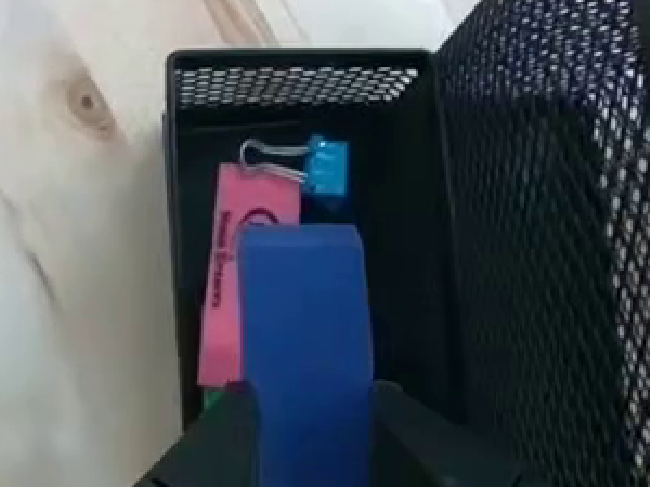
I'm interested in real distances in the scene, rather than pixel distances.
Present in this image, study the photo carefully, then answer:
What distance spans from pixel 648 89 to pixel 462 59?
5.8 cm

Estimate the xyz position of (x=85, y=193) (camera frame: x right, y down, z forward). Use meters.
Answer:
(-0.055, -0.011, 0.160)

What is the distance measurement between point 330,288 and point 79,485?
0.086 metres

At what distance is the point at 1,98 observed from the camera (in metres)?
0.159

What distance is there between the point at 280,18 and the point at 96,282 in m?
0.079

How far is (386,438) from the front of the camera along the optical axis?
0.305 ft

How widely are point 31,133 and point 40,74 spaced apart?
0.046 feet

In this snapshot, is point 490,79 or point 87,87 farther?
point 87,87

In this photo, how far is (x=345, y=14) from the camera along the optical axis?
18.2cm

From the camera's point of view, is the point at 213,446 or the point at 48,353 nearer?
the point at 213,446

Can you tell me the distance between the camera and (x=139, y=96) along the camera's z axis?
0.167 m

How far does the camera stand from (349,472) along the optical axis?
97mm

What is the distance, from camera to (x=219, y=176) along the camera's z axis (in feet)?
0.521

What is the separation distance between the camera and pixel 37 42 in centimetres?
16.3

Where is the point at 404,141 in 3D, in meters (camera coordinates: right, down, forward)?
(0.017, -0.022, 0.162)

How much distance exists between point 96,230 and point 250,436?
9.1 centimetres

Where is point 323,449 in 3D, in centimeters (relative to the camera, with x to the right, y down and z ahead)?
(0.0, 2.9, 9.7)

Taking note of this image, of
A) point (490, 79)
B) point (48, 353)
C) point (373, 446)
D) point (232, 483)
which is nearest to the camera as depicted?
point (232, 483)

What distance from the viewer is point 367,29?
0.601 feet

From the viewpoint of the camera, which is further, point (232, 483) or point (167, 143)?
point (167, 143)

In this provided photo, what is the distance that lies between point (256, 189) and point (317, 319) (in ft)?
0.212

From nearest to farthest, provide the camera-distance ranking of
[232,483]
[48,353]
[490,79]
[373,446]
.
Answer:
1. [232,483]
2. [373,446]
3. [490,79]
4. [48,353]

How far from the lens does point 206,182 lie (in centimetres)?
16.6
